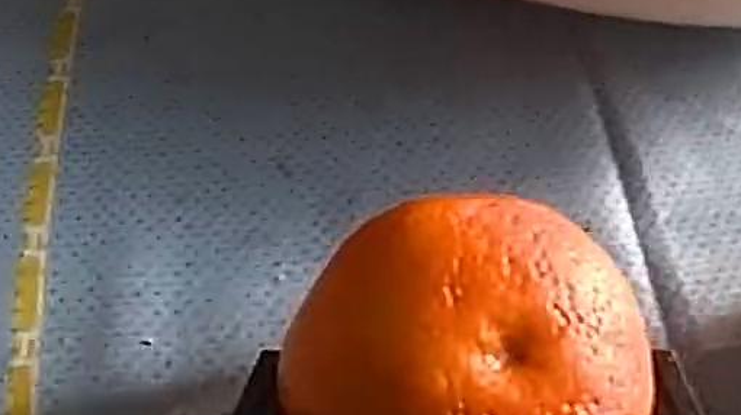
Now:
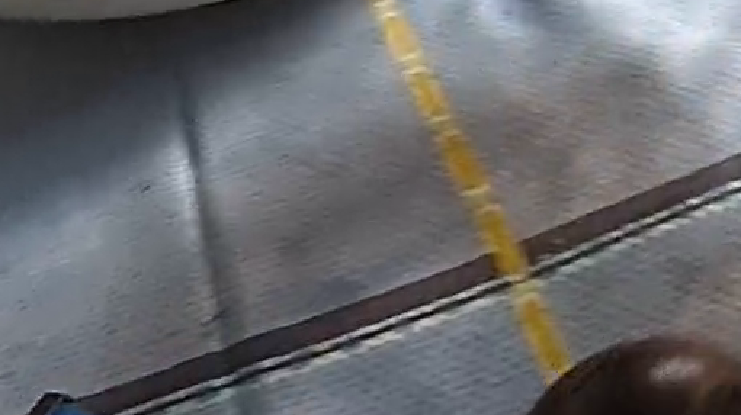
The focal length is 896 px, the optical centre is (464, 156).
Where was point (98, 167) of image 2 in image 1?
[505, 180]
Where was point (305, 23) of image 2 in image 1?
[735, 71]
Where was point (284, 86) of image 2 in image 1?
[724, 140]
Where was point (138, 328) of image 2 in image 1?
hidden
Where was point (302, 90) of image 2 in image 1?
out of view
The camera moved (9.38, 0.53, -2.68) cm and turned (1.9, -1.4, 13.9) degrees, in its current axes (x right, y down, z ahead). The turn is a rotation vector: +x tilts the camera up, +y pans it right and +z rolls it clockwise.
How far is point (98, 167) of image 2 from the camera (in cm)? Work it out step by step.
In image 1: (505, 180)
Lens distortion: too large to triangulate
Estimated depth ≈ 18.6 cm
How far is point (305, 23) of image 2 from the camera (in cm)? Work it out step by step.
In image 1: (735, 71)
Lens distortion: too large to triangulate
Estimated depth ≈ 21.0 cm
